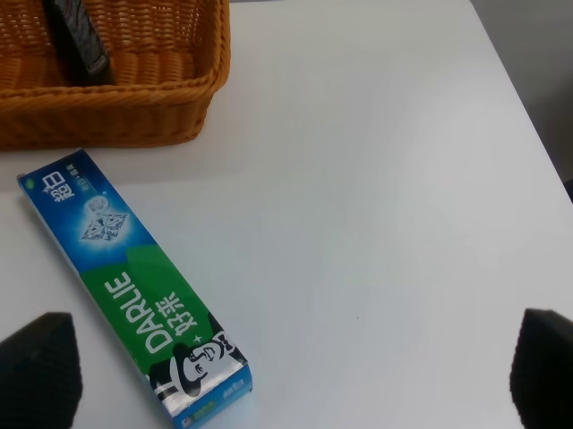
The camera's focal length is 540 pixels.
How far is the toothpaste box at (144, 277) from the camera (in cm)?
35.8
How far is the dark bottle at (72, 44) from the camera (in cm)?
48.0
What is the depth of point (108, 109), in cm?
44.4
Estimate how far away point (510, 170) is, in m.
0.49
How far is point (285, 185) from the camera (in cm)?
48.2
